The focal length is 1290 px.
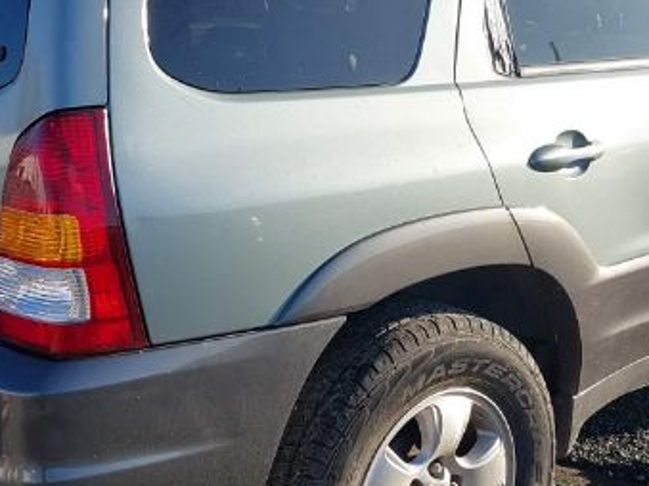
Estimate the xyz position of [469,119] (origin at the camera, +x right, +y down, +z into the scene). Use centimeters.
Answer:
(33, -28, 293)

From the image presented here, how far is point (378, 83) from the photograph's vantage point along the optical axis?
280 cm

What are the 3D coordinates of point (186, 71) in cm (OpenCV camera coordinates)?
(-27, -33, 252)

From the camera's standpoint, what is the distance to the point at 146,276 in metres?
2.43

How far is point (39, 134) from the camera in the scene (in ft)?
7.93

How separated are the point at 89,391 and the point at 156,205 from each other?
0.36 m

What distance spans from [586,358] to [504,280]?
35cm

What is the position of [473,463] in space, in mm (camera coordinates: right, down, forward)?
(354, 523, 3049)

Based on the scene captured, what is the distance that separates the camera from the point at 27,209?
7.98ft

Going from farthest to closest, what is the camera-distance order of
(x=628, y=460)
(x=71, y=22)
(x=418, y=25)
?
(x=628, y=460)
(x=418, y=25)
(x=71, y=22)

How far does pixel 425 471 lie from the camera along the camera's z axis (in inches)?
117

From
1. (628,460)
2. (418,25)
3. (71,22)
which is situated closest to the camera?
(71,22)

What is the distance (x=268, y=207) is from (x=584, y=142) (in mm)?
977

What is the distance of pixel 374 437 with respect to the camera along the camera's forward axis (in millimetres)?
2773

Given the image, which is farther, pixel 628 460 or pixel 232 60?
pixel 628 460

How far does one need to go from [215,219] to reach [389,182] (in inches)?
17.3

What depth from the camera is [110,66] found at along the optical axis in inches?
95.5

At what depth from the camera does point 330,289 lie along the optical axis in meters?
2.64

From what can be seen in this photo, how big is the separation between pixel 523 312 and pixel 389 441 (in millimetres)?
605

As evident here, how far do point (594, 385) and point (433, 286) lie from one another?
67cm

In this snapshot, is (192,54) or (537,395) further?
(537,395)

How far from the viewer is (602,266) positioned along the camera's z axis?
3245mm

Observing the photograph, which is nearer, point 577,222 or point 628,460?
point 577,222
